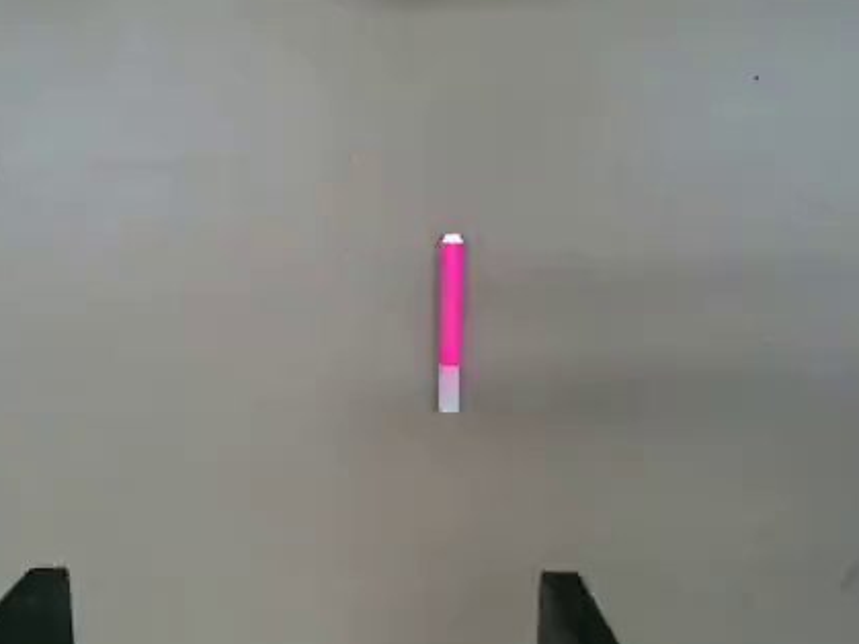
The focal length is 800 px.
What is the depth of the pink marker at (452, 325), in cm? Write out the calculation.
Actual size ≈ 13.3 cm
Opposite edges: (452, 234), (452, 413)
Size in pixels = 413 - 234 = 179 px
Distance from the camera = focal length · actual size / size in pixels = 800 · 13.3 / 179 = 59.4 cm
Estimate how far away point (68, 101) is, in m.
0.573
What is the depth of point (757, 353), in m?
0.601
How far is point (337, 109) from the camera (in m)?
0.573
